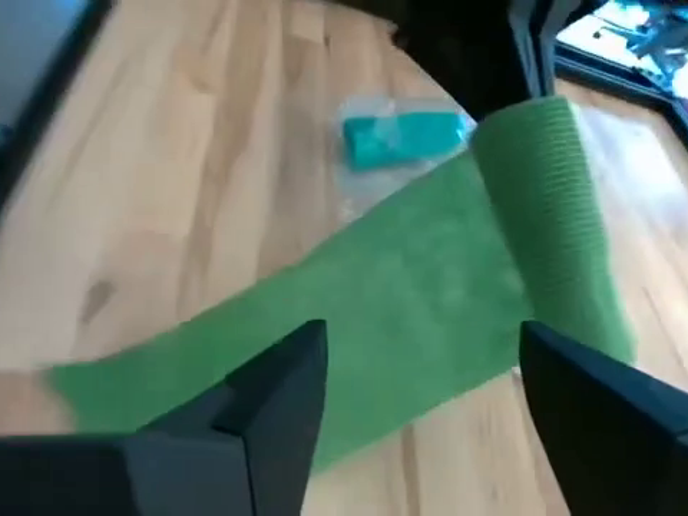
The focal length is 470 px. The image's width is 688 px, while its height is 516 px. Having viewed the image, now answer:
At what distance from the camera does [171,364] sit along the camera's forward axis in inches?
9.74

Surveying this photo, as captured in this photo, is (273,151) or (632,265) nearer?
(273,151)

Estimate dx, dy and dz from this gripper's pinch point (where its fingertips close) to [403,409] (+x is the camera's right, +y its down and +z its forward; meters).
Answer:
(0.014, 0.067, 0.152)

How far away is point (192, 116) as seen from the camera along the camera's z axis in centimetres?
36.3

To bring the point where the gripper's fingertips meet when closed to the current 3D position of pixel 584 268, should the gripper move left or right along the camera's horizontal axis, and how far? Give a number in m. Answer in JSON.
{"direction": "right", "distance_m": 0.065}

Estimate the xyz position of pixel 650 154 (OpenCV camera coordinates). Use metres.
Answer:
(0.402, -0.137, 0.574)

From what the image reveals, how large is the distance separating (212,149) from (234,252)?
0.093 m

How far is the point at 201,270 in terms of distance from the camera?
288 millimetres

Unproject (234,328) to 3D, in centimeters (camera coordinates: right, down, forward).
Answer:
(-6.1, 4.0, 26.7)

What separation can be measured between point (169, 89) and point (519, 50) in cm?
29.4

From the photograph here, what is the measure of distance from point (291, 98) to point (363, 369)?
10.20 inches

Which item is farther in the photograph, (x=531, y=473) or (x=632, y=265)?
(x=632, y=265)

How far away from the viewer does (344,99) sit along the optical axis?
43.5 cm

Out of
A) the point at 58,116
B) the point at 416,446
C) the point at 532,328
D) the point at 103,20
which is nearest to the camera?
the point at 532,328

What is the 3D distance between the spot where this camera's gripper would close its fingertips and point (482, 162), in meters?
0.093

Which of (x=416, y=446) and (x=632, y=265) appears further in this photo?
(x=632, y=265)

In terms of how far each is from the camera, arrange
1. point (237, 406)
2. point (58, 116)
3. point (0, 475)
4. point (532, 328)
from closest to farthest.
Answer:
point (0, 475) → point (237, 406) → point (532, 328) → point (58, 116)

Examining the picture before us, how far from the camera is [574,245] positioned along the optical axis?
156mm

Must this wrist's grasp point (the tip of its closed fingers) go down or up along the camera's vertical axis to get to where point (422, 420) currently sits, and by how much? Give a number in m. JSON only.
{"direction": "down", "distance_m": 0.077}

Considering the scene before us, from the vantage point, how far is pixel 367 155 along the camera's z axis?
1.202ft

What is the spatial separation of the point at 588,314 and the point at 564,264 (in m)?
0.020

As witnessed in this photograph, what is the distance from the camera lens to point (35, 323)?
0.244 metres

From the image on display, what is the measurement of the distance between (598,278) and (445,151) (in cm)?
24.5

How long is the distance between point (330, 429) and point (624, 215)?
0.399 metres

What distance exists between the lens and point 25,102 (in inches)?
12.69

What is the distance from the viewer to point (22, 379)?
227 millimetres

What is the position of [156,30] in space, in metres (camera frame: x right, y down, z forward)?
(-0.160, -0.196, 0.411)
